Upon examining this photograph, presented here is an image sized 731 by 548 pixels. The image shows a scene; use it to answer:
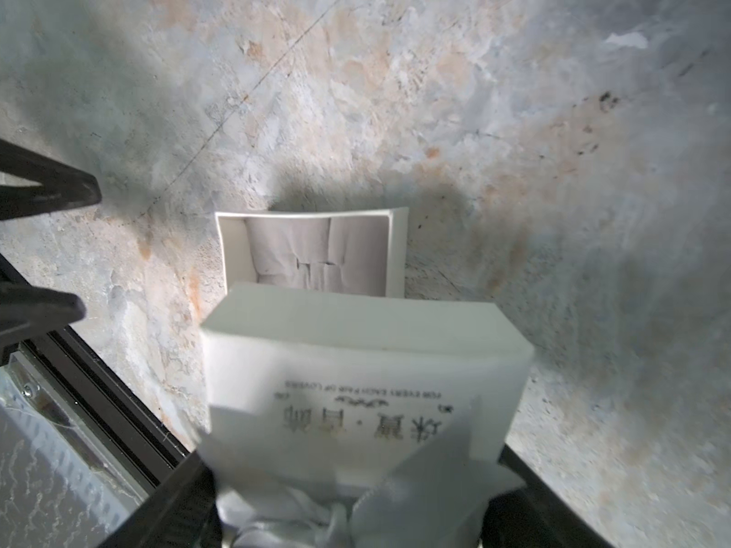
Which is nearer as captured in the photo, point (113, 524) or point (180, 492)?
point (180, 492)

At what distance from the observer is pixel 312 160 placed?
13.9cm

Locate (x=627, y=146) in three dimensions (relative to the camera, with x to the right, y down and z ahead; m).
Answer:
(0.088, -0.040, 0.110)

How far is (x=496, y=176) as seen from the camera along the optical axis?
0.398 feet

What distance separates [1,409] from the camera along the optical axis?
0.819 ft

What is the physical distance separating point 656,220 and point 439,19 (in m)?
0.101

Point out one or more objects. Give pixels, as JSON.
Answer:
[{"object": "lift-off lid", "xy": [363, 369]}]

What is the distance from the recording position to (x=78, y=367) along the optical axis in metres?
0.213

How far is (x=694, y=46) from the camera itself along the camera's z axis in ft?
0.332

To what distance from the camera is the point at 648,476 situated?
12.8 centimetres

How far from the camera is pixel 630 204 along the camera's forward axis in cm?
11.3

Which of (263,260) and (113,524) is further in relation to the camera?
(113,524)

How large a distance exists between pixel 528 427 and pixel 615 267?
0.069 meters

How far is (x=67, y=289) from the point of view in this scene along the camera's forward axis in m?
0.203

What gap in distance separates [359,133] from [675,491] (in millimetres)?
180

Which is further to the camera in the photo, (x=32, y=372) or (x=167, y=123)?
(x=32, y=372)

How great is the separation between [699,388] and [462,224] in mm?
98

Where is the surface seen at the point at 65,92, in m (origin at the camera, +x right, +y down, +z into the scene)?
(-0.180, -0.101, 0.171)
